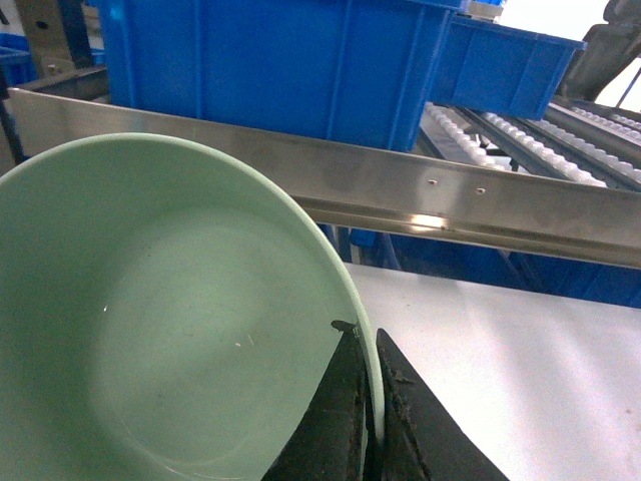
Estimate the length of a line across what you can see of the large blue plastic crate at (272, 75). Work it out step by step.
Physical span ≈ 33.3 cm
Endpoints: (109, 75), (433, 75)
Span in pixels = 433 - 109 = 324 px
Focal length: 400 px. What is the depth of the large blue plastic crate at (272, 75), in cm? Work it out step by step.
Depth = focal length * physical span / span in pixels = 400 * 33.3 / 324 = 41.1 cm
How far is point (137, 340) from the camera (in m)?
0.131
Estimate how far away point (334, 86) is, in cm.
40.2
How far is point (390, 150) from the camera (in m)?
0.440
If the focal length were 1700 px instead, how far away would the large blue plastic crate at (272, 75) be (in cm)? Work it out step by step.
Depth = focal length * physical span / span in pixels = 1700 * 33.3 / 324 = 174.7 cm
